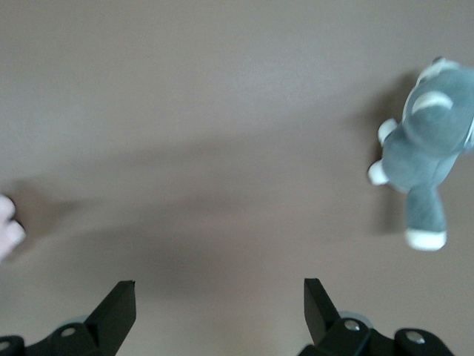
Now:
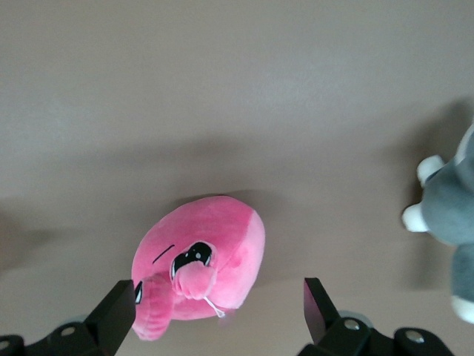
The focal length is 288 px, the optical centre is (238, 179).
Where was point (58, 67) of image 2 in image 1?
[75, 61]
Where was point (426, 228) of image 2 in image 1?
[387, 179]
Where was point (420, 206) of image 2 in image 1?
[381, 162]
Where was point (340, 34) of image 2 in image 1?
[308, 22]
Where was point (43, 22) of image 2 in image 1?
[60, 24]
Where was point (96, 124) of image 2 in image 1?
[109, 108]
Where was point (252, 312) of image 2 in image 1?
[248, 262]
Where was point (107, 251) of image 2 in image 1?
[123, 216]
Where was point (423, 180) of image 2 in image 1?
[382, 140]
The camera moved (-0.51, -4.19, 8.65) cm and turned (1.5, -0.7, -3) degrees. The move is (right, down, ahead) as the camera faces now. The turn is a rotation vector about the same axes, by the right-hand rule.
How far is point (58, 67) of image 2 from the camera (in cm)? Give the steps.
In image 1: (75, 61)
Lens distortion: small
Without the rotation = (75, 61) rotated by (-1.5, 0.7, 3) degrees = (87, 62)
Parallax in x = 87 − 58 = 29 px
Pixels from centre = 87 − 238 = -151 px
Depth = (focal length × move right − pixels from centre × move ahead) ÷ parallax = (288 × (-0.51) − (-151) × 8.65) ÷ 29 = (-146.88 − (-1306.15)) ÷ 29 = 1159.27 ÷ 29 = 40.0 cm
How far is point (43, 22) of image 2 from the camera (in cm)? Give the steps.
In image 1: (60, 24)
Lens distortion: small
Without the rotation = (60, 24) rotated by (-1.5, 0.7, 3) degrees = (75, 26)
Parallax in x = 75 − 43 = 32 px
Pixels from centre = 75 − 238 = -163 px
Depth = (focal length × move right − pixels from centre × move ahead) ÷ parallax = (288 × (-0.51) − (-163) × 8.65) ÷ 32 = (-146.88 − (-1409.95)) ÷ 32 = 1263.07 ÷ 32 = 39.5 cm
